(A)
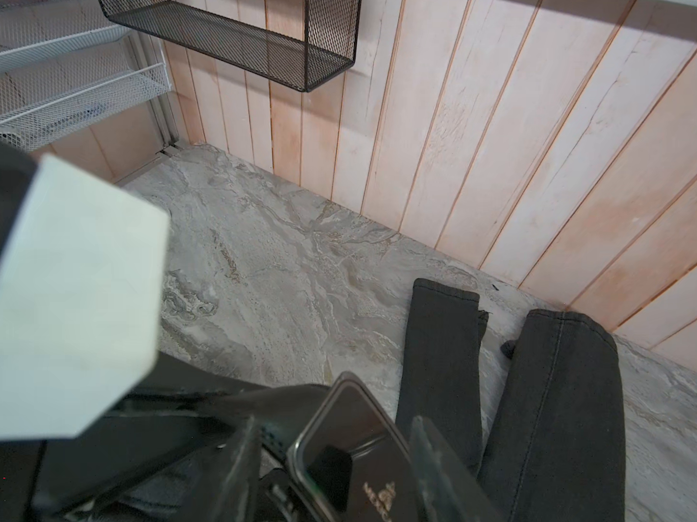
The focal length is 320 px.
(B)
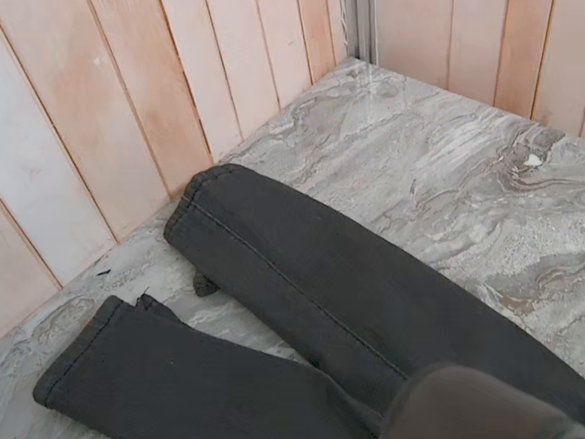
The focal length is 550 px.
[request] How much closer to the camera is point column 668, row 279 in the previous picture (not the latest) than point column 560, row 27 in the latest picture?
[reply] 16.4 centimeters
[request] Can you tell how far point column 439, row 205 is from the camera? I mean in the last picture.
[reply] 56.0 centimeters
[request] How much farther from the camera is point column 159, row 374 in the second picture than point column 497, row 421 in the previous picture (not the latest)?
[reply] 8.4 centimeters
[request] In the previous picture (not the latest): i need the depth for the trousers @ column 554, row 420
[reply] 37.9 centimeters
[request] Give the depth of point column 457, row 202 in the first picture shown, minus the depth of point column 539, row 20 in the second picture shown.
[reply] -8.9 centimeters
